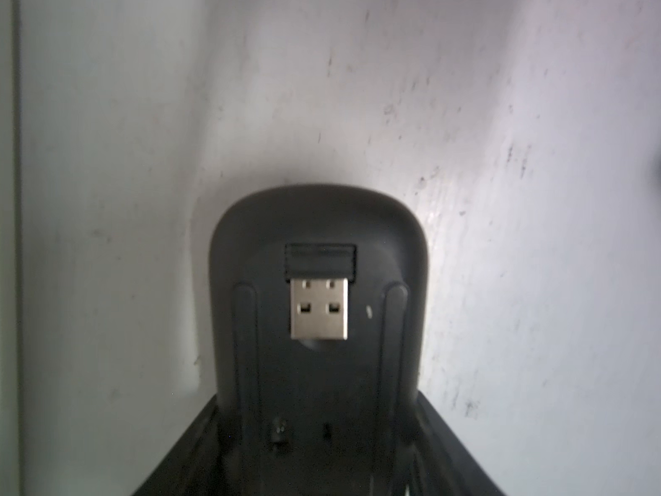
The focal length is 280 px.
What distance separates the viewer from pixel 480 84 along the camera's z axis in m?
0.087

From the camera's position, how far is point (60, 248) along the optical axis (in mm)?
83

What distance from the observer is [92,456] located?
9.6cm

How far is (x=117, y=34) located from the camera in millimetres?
76

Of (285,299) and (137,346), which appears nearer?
(285,299)

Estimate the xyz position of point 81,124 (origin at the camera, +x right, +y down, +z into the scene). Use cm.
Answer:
(-7.2, -3.3, 7.8)

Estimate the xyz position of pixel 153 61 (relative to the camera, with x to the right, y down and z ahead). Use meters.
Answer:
(-0.050, -0.050, 0.078)

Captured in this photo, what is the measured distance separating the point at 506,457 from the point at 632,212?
3.67 inches

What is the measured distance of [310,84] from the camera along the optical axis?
8.3 centimetres

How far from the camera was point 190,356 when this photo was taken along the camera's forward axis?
94mm

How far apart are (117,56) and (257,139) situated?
0.142 feet

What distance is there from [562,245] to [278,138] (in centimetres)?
9.9

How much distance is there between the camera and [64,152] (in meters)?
0.079

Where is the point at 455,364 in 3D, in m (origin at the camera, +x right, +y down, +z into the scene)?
(0.044, 0.039, 0.102)

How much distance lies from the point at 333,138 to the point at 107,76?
66 millimetres

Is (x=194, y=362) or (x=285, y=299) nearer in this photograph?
(x=285, y=299)

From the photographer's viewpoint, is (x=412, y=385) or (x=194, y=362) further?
(x=194, y=362)

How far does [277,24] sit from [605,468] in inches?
7.47

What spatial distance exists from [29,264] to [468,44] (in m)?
0.147

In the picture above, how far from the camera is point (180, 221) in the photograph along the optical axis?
0.282 feet

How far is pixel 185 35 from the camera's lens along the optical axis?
78 mm
